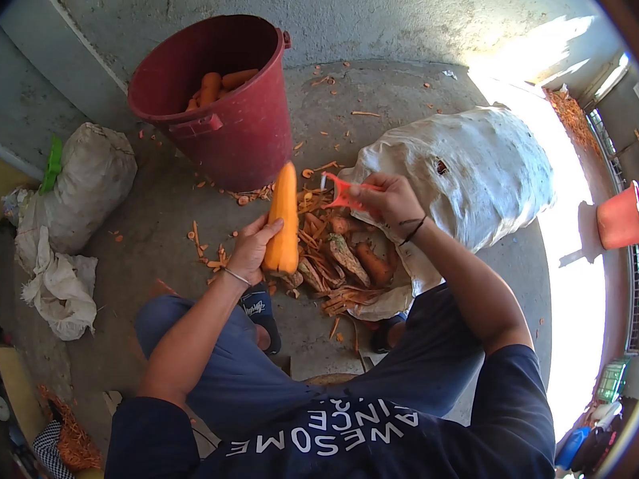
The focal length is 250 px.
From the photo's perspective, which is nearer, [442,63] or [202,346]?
[202,346]

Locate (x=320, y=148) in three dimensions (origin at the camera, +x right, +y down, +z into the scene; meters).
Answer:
(0.008, -0.358, 0.916)

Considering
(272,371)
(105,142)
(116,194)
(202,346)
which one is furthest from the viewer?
(116,194)

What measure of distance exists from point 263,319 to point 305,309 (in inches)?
5.77

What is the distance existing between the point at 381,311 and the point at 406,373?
399 millimetres

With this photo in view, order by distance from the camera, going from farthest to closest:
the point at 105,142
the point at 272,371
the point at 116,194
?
the point at 116,194 > the point at 105,142 > the point at 272,371

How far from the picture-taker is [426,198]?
0.640m

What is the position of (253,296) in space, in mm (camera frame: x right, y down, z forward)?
(-216, 186, 772)

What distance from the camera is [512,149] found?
578 millimetres

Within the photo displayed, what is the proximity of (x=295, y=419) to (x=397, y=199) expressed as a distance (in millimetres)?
345

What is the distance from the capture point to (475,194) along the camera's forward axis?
1.885 feet

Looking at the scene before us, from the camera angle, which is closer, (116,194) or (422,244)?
(422,244)

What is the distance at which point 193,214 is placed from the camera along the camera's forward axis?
86.6cm

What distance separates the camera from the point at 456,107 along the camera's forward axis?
3.222 ft

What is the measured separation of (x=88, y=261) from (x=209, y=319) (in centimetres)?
98.5

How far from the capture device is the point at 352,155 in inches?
35.90

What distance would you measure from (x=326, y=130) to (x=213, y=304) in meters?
0.828

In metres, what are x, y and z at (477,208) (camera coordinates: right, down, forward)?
(0.441, -0.086, 0.578)

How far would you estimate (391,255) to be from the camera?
2.706 ft

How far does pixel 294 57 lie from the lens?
947 millimetres

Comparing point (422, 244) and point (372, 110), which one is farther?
point (372, 110)

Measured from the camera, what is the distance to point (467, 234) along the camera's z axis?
607mm

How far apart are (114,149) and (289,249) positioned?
849 millimetres
